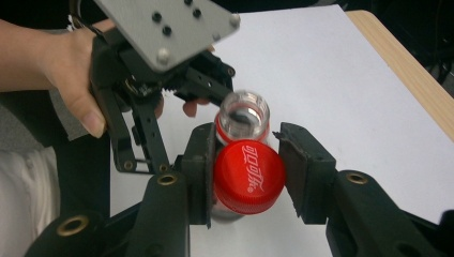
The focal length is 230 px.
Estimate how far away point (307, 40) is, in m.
0.462
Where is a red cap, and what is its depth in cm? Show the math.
Position in the image: (250, 171)
Edge pixels: (249, 140), (249, 213)
Apparent span = 213 - 140 = 73 px
Actual span ≈ 2.7 cm
Distance from the camera = focal length × actual span / apparent span = 230 × 2.7 / 73 = 8.5 cm
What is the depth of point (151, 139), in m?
0.153
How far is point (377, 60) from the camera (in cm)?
44.2
